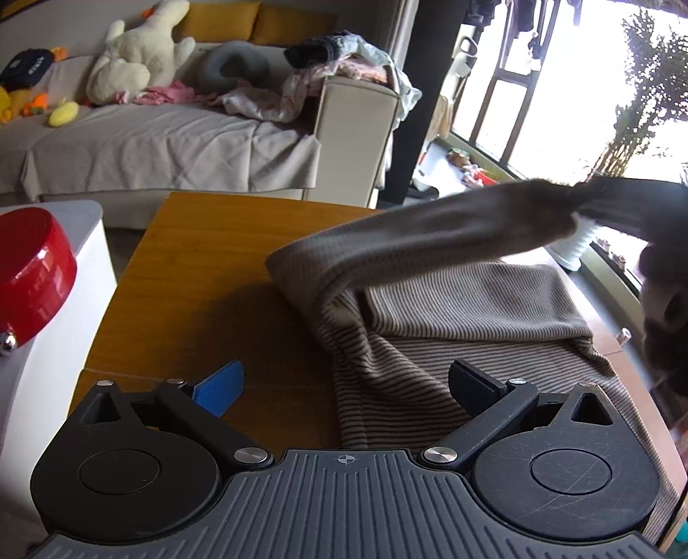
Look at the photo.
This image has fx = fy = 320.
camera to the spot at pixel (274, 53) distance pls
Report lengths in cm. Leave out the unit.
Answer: 112
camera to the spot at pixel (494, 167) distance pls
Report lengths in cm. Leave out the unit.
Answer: 279
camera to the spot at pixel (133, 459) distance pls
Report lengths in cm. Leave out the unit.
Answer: 5
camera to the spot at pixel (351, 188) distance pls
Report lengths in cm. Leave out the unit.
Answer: 104
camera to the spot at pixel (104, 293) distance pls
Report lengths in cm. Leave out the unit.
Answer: 51
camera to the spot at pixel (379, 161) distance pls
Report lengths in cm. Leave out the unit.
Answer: 99
